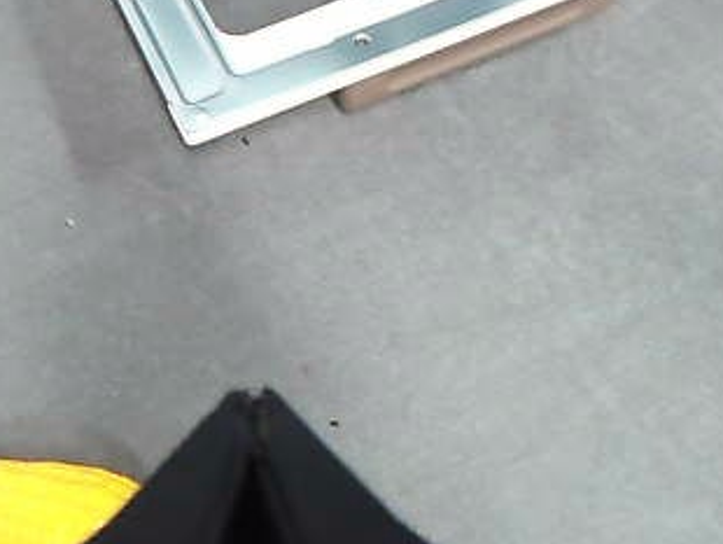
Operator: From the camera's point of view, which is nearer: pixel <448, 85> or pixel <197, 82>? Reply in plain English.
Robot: Pretty sure it's pixel <197, 82>.
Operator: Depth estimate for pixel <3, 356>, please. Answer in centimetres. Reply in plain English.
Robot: Around 42 centimetres.
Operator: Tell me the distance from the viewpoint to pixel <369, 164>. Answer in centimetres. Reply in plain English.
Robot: It's about 47 centimetres away.
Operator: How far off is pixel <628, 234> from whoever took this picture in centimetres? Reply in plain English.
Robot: Depth: 46 centimetres.
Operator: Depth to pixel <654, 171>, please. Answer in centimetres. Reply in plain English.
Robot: The camera is 47 centimetres from pixel <654, 171>.
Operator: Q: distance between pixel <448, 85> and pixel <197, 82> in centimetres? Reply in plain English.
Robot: ~13 centimetres
